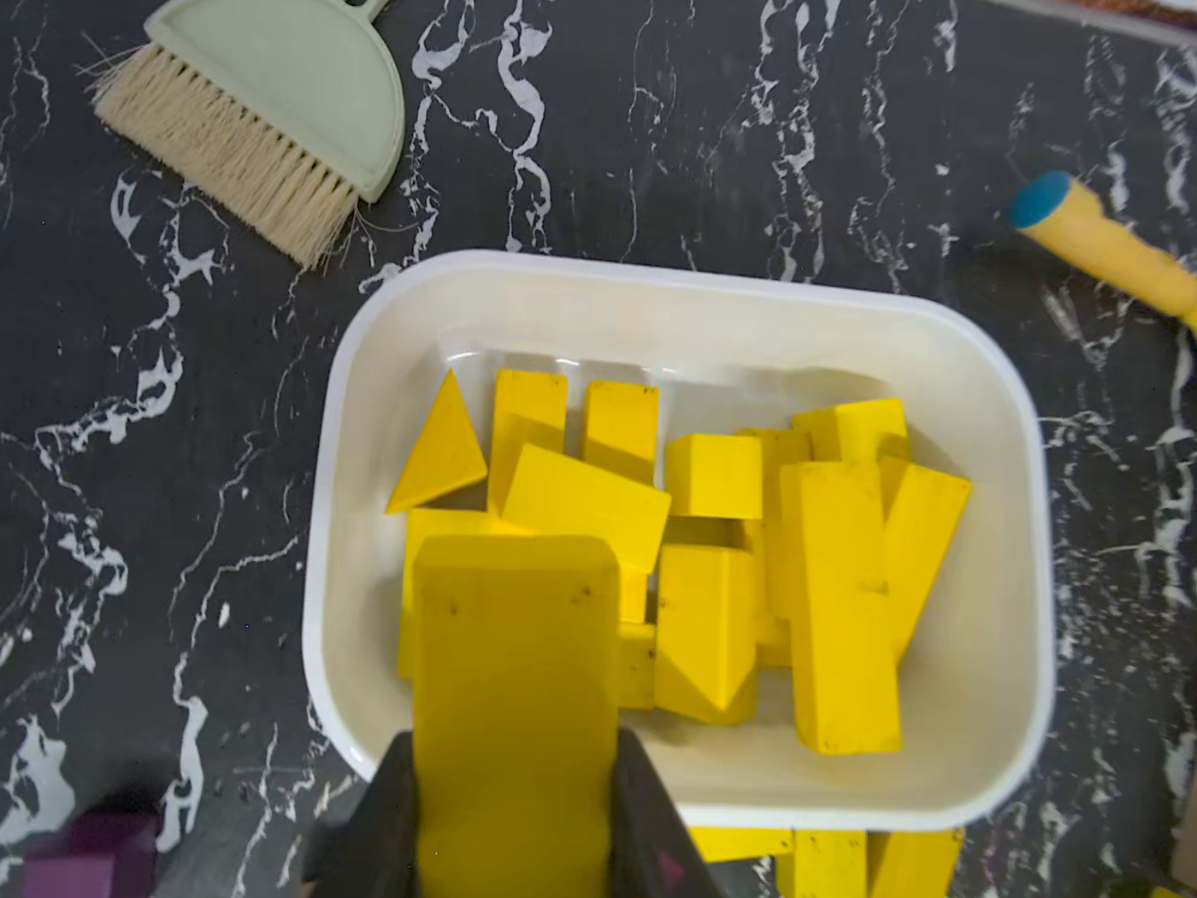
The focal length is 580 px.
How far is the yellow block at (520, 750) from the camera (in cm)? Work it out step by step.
Real span ~ 2.8 cm
Edges: (414, 749), (614, 752)
Span in the image = sqrt((614 - 414)**2 + (752 - 749)**2) = 200 px
Distance from the camera = focal length * real span / span in the image = 580 * 2.8 / 200 = 8.1 cm
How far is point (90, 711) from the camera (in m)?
0.222
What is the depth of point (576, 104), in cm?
27.1
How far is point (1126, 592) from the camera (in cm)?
26.3
